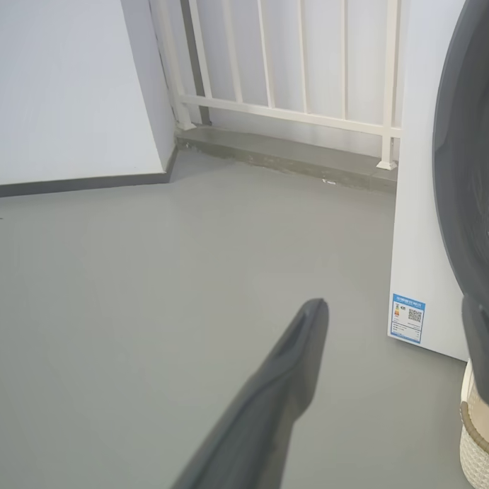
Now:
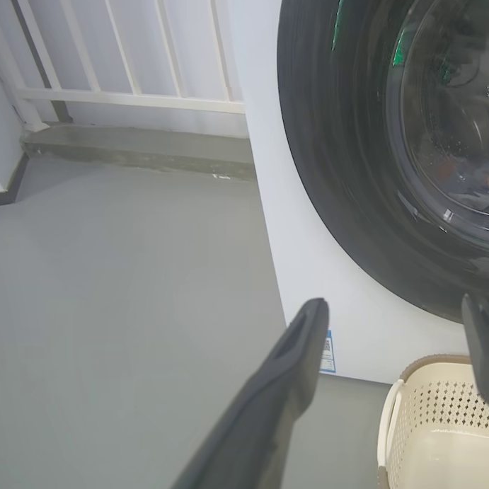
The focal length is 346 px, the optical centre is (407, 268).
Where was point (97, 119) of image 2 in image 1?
[233, 125]
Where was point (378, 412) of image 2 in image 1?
[453, 382]
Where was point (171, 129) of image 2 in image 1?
[291, 138]
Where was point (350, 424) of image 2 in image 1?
[428, 386]
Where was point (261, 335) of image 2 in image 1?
[358, 308]
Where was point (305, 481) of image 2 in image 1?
[390, 420]
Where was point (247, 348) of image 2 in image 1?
[347, 316]
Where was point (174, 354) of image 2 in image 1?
[291, 311]
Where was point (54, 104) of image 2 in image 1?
[201, 109]
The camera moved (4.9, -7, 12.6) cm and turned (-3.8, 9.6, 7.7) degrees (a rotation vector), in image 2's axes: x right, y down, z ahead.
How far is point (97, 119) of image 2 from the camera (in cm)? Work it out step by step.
In image 1: (233, 125)
Lens distortion: too large to triangulate
Depth by eye ≈ 136.1 cm
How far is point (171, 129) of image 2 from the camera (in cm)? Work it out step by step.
In image 1: (291, 138)
Lens distortion: too large to triangulate
Depth by eye ≈ 136.3 cm
